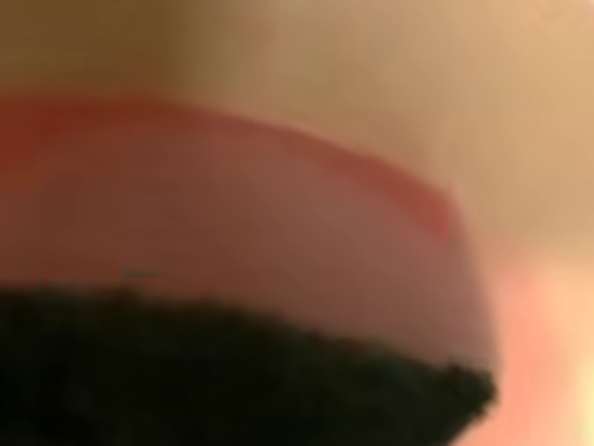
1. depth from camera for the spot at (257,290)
The depth is 4.0 inches.
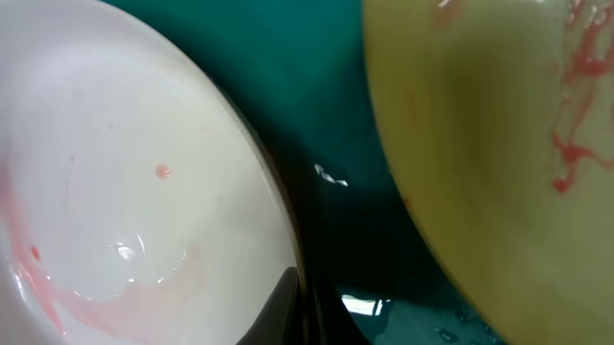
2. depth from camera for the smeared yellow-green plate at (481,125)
The depth is 2.9 inches.
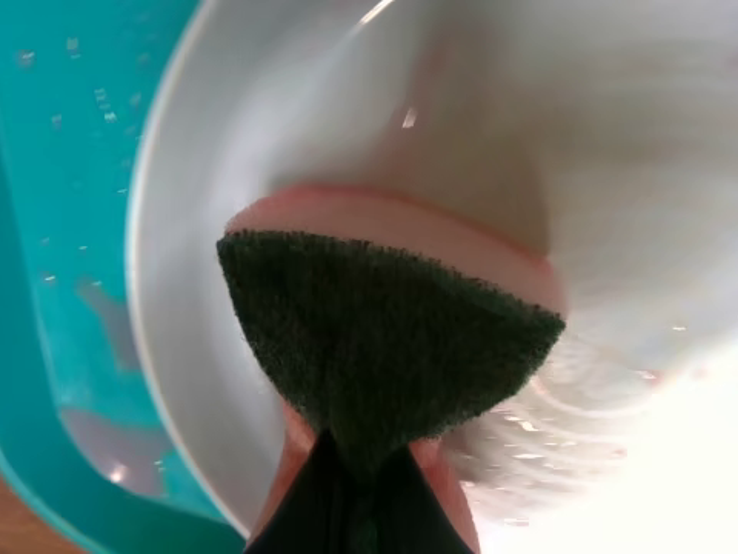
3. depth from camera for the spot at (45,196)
The depth is 4.6 inches.
